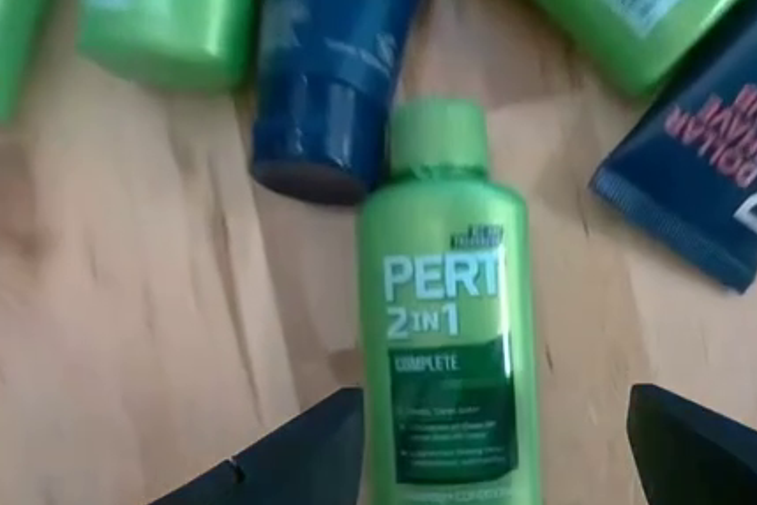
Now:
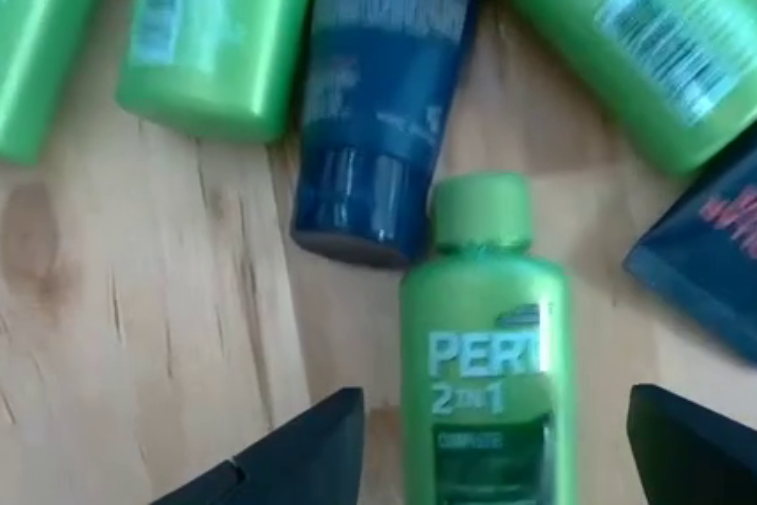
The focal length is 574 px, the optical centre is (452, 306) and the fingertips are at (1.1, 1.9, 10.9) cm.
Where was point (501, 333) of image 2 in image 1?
[455, 255]
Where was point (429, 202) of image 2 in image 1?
[386, 134]
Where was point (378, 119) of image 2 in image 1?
[330, 48]
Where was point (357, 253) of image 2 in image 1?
[318, 187]
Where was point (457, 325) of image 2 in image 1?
[411, 249]
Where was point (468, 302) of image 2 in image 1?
[422, 226]
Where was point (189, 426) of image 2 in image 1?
[172, 380]
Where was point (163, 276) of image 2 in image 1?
[137, 229]
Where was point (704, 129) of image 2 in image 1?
[661, 36]
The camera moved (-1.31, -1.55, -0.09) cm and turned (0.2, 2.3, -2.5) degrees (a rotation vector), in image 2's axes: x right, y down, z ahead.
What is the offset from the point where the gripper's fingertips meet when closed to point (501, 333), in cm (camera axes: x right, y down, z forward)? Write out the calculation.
In image 1: (455, 255)
Lens distortion: small
With the camera's turn undone = (455, 255) rotated by (-0.2, -2.3, 2.5) degrees = (434, 257)
Parallax in y = 257 - 333 = -76 px
Pixels from centre = 257 - 306 = -49 px
Depth = (focal length · move down - pixels from centre · move ahead) / parallax = (574 · (-1.55) - (-49) · (-0.09)) / (-76) = (-889.7 - 4.41) / (-76) = -894.11 / (-76) = 11.8 cm
Right of the camera = (x - centre x) · depth / focal length = (501 - 452) · 11.8 / 574 = 1.0 cm
Down from the camera = (y - centre y) · depth / focal length = (333 - 306) · 11.8 / 574 = 0.6 cm
Offset = (right, down, depth) - fingertips = (1.0, 0.6, 11.8) - (1.1, 1.9, 10.9) = (-0.1, -1.3, 0.9) cm
Would closing now pinch that exact spot? maybe
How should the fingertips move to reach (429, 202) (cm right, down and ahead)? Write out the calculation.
In image 1: (386, 134)
Lens distortion: small
With the camera's turn undone = (386, 134) rotated by (-0.2, -2.3, 2.5) degrees = (370, 132)
Parallax in y = 132 - 202 = -70 px
Pixels from centre = 132 - 306 = -174 px
Depth = (focal length · move down - pixels from centre · move ahead) / parallax = (574 · (-1.55) - (-174) · (-0.09)) / (-70) = (-889.7 - 15.66) / (-70) = -905.36 / (-70) = 12.9 cm
Right of the camera = (x - centre x) · depth / focal length = (429 - 452) · 12.9 / 574 = -0.5 cm
Down from the camera = (y - centre y) · depth / focal length = (202 - 306) · 12.9 / 574 = -2.3 cm
Offset = (right, down, depth) - fingertips = (-0.5, -2.3, 12.9) - (1.1, 1.9, 10.9) = (-1.6, -4.2, 2.0) cm
Would closing now pinch that exact spot? no
